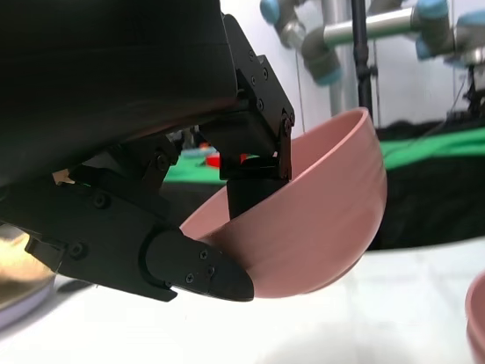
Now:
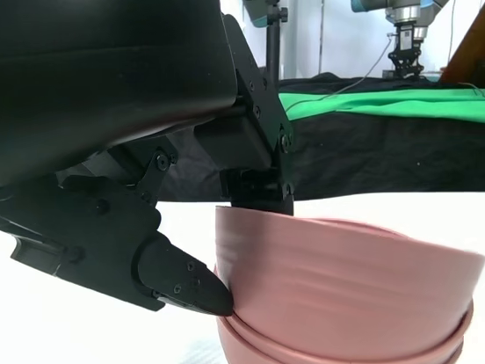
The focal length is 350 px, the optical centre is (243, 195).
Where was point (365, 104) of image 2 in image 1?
[464, 145]
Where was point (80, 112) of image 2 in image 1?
on the gripper
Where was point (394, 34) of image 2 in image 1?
[466, 76]
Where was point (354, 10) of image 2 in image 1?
[420, 58]
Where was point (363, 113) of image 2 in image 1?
[465, 156]
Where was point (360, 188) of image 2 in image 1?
[470, 232]
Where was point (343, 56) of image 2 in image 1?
[402, 103]
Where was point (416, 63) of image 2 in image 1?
out of view
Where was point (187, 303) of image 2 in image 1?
on the gripper
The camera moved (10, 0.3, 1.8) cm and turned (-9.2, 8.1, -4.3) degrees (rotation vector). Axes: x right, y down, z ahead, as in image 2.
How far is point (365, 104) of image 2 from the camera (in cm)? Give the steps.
In image 1: (464, 145)
Lens distortion: small
With the camera's turn undone = (464, 145) rotated by (9.2, -8.1, 4.3) degrees = (411, 106)
Shift in x = 411 - 365 = 46 px
Pixels from centre = 411 - 243 = 168 px
Depth = (focal length * move right - pixels from centre * move ahead) / shift = (350 * 10 - 168 * 1.8) / 46 = (3500 - 302.4) / 46 = 3197.6 / 46 = 69.5 cm
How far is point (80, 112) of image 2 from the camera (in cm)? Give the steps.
In image 1: it moves with the camera, so can't triangulate
Depth ≈ 6.1 cm
